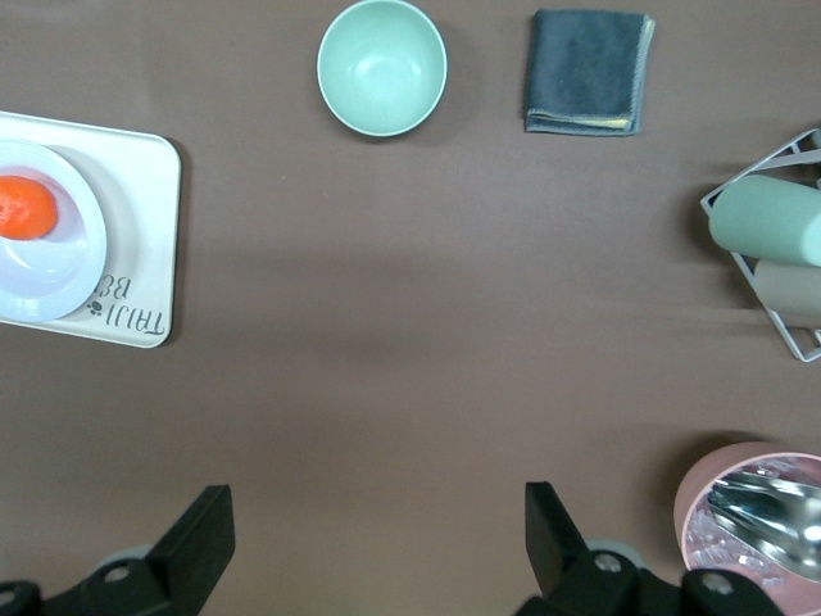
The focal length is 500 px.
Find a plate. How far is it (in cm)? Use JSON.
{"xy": [49, 272], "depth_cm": 63.6}
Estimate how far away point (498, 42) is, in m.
0.543
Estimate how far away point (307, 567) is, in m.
0.687
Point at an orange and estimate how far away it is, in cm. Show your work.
Pixel: (27, 202)
Edge pixels: (28, 179), (28, 239)
Size in pixels = 239 - 179 = 60 px
True size ≈ 7.1 cm
Depth = focal length * true size / size in pixels = 500 * 7.1 / 60 = 59.2 cm
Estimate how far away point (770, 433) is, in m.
0.593
